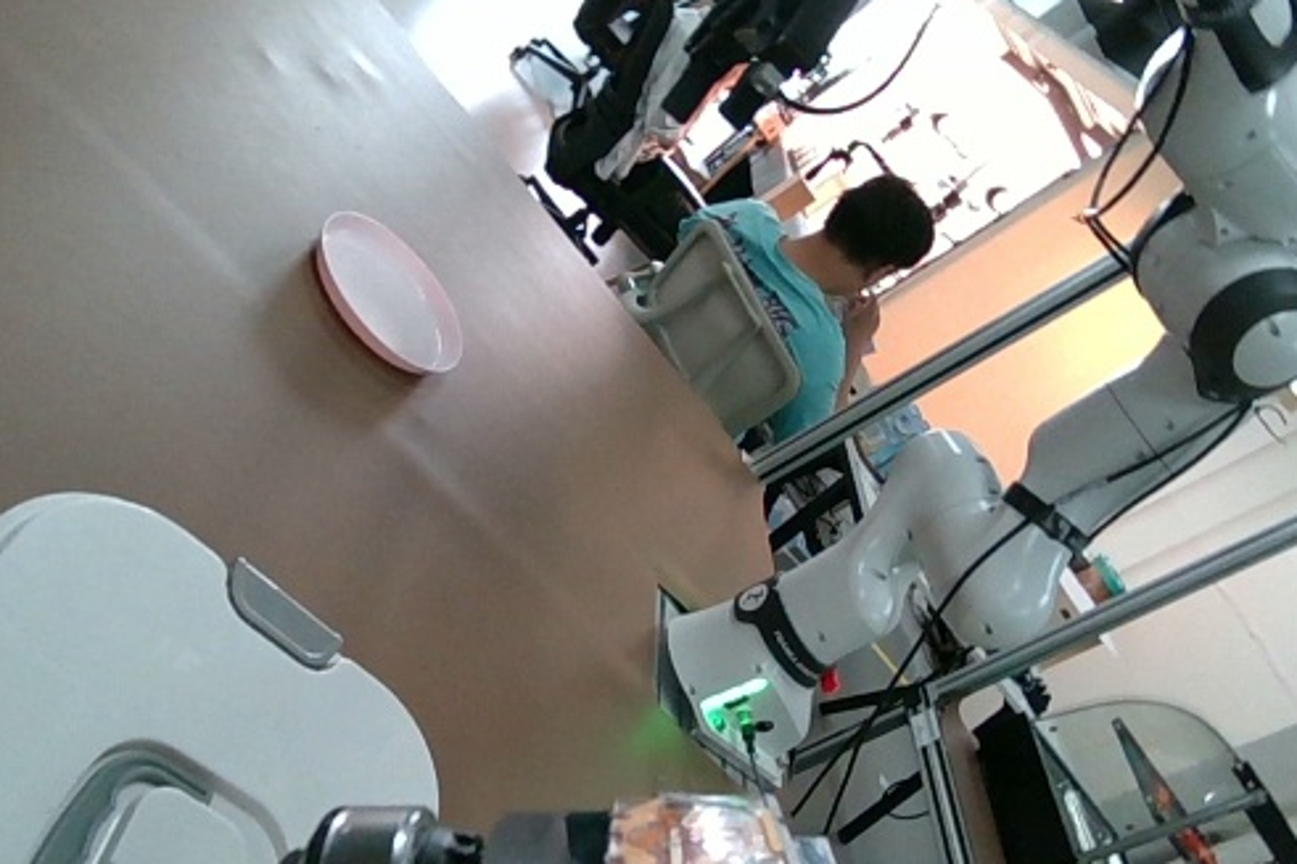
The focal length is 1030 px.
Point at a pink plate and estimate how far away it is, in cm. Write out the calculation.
Position in the image: (384, 291)
Opposite edges: (322, 230), (455, 363)
Size in the image = sqrt((455 - 322)**2 + (363 - 230)**2) = 188 px
Actual size ~ 18.5 cm
Distance from the camera = focal length * actual size / size in the image = 1030 * 18.5 / 188 = 101.4 cm
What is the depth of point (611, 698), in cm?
101.5
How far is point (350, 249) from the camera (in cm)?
101.7
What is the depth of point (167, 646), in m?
0.417
